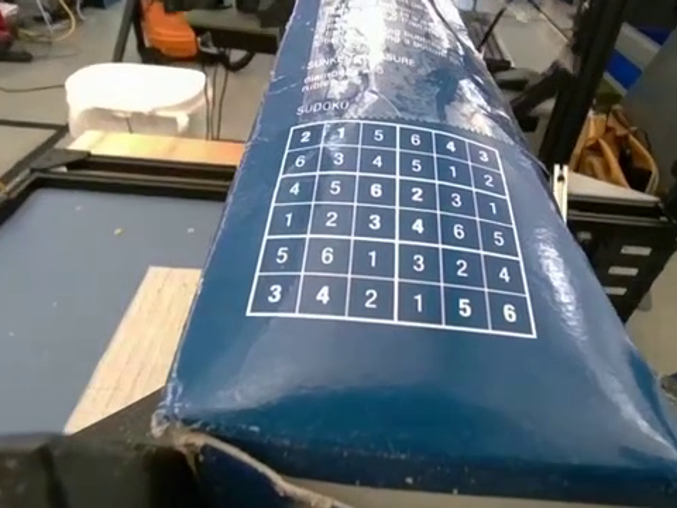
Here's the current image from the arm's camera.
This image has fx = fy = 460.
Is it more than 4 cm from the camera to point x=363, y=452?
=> yes
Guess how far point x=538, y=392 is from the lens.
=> 6.0 cm
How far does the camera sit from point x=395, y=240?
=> 7.5 cm
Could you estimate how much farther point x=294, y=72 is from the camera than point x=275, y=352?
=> 4.7 cm
